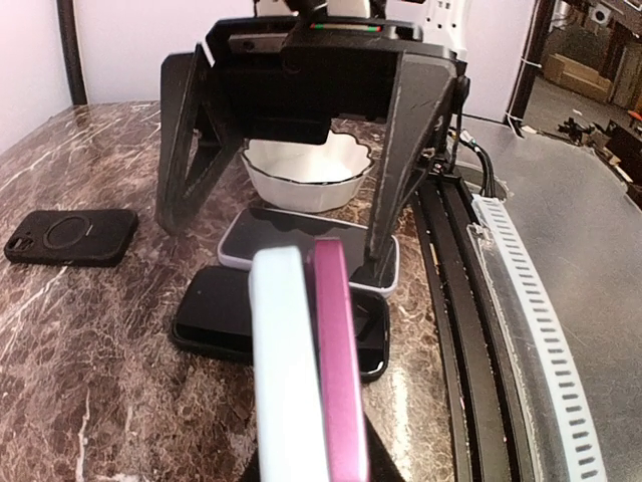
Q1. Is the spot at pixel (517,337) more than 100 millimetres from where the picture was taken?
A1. Yes.

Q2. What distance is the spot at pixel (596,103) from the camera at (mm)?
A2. 4579 millimetres.

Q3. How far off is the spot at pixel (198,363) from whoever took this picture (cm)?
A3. 21.5 centimetres.

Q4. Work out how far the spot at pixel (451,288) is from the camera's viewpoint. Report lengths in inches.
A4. 11.1 inches.

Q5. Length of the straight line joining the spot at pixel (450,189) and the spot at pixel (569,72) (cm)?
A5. 680.8 centimetres.

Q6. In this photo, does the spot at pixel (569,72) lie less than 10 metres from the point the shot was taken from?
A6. Yes.

